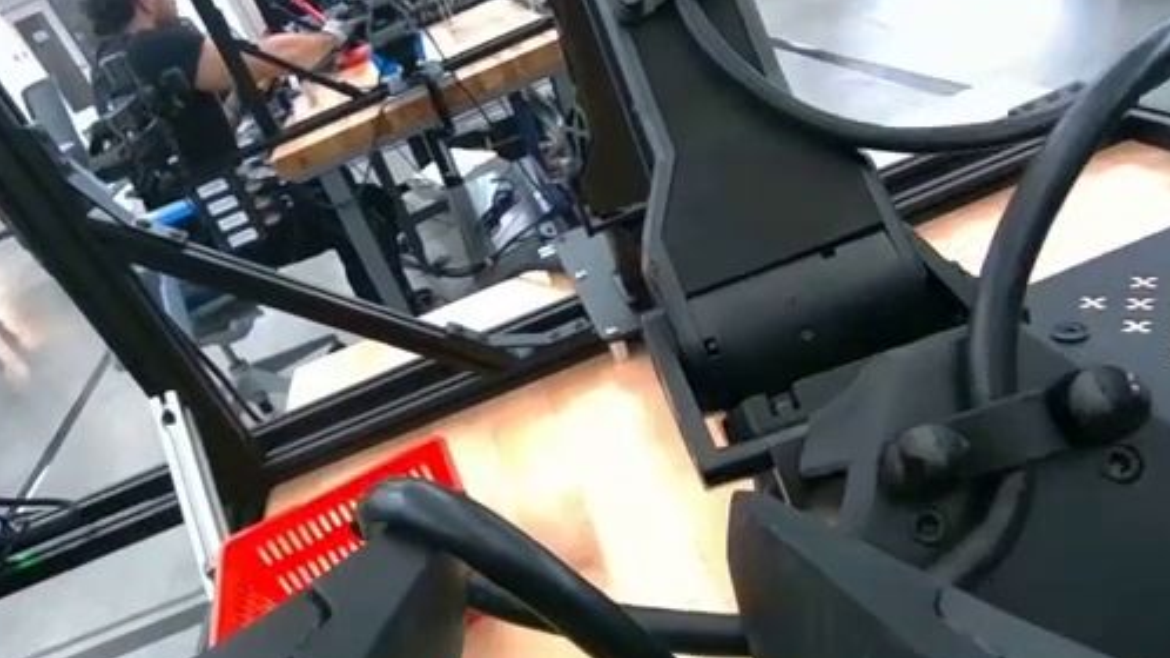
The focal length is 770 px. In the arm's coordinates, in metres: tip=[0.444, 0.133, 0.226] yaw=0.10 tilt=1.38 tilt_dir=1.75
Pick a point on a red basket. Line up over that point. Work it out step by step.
Red basket: at (299, 541)
Going straight down, the gripper lands: below the picture
Offset right in the picture ≈ -0.244 m
Offset up in the picture ≈ 0.270 m
Picture right, in the arm's axes = (cos(yaw), sin(yaw)) = (cos(0.10), sin(0.10)) = (0.995, 0.100)
Picture up, in the arm's axes = (-sin(yaw), cos(yaw)) = (-0.100, 0.995)
Move = offset right · picture right + offset up · picture up = -0.244 · (0.995, 0.100) + 0.270 · (-0.100, 0.995) = (-0.270, 0.244) m
New position = tip + move = (0.444, 0.133) + (-0.270, 0.244) = (0.174, 0.377) m
Length of the move = √((-0.270)² + 0.244²) = 0.364 m
Already lined up (within 0.02 m)? 0.364 ≥ 0.02, so no
